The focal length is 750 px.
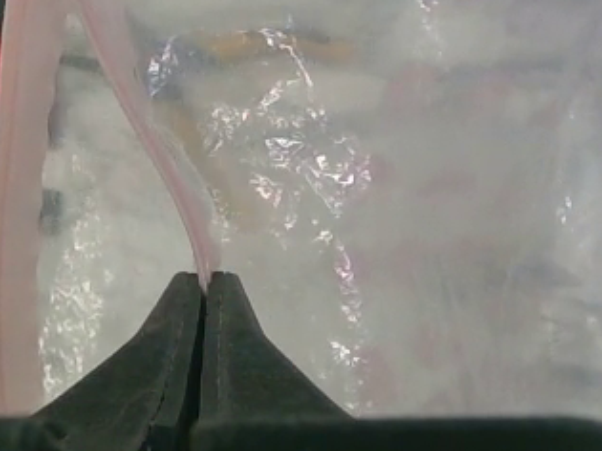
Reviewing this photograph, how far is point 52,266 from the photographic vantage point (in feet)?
1.346

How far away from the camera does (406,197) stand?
423 mm

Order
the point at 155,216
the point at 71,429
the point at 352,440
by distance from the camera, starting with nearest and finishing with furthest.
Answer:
the point at 352,440
the point at 71,429
the point at 155,216

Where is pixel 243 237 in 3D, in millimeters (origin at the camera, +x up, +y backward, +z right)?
(-7, -413, -32)

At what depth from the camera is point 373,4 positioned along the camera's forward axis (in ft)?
1.390

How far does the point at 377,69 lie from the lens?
42.4cm

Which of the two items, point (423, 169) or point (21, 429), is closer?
point (21, 429)

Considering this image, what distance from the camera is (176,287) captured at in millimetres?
134

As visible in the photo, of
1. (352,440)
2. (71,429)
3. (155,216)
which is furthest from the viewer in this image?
(155,216)

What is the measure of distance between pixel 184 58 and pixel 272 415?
0.361 meters

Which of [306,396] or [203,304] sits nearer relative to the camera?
[306,396]

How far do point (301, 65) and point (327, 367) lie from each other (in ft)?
0.551

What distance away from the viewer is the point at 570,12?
0.421 meters

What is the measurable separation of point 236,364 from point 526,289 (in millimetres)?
354

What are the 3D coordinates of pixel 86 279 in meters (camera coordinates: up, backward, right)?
(-0.030, -0.411, -0.119)

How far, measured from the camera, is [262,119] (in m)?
0.420

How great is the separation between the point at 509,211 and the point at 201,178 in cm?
17.1

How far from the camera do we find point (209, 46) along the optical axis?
0.419 m

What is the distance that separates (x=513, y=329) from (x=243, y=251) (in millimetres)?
154

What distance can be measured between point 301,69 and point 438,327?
162 millimetres

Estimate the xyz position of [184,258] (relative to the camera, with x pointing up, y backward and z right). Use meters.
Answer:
(-0.018, -0.415, -0.065)

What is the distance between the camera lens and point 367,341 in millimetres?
417

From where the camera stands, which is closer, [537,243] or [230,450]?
[230,450]
